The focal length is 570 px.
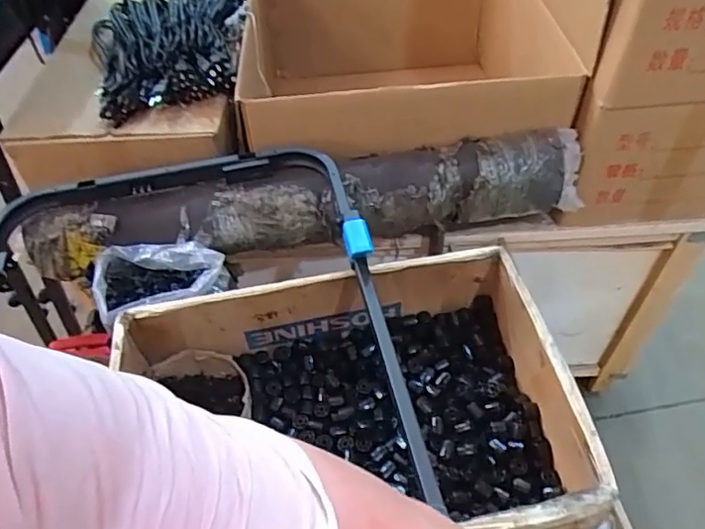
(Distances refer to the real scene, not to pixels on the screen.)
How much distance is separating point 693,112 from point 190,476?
90.6cm

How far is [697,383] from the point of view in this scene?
1536mm

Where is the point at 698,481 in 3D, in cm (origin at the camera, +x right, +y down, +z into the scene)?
(86.1, 54.1, 140.9)

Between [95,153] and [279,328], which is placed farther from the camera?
[95,153]

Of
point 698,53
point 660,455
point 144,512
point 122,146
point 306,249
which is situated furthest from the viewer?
point 660,455

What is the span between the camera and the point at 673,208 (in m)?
1.01

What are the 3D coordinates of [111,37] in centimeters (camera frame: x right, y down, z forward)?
(-47.6, -44.8, 111.7)

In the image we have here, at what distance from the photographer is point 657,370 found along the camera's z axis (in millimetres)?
1567

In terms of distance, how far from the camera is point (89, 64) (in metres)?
1.07

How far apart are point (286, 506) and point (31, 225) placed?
730 mm

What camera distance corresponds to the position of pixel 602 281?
3.892 feet

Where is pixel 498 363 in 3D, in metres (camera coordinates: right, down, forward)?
(0.200, 0.135, 0.775)

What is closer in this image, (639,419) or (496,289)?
(496,289)

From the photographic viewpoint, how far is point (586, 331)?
53.18 inches

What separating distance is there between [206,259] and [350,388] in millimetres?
274

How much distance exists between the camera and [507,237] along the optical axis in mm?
1053

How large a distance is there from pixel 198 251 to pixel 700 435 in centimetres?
138.9

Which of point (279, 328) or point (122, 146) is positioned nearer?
point (279, 328)

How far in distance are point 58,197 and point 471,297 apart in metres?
0.63

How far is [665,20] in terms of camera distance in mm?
744

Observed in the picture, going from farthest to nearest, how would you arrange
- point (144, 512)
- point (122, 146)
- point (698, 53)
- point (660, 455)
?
point (660, 455)
point (122, 146)
point (698, 53)
point (144, 512)

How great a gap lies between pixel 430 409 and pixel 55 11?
3.881 ft

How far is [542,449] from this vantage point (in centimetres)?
70.2
